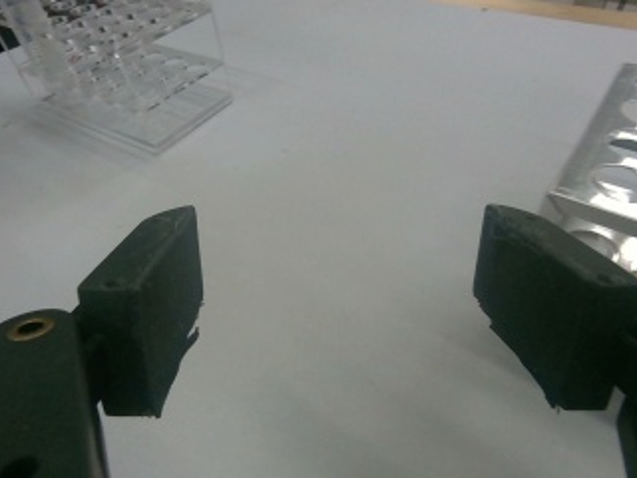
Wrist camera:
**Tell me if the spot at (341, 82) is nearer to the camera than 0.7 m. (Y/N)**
Y

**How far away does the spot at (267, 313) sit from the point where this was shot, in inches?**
7.9 in

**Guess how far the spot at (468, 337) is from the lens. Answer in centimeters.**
18.5 cm

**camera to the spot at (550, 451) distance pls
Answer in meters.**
0.153 m

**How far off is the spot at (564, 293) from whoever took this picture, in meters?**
0.074 m

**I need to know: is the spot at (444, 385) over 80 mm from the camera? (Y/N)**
Y

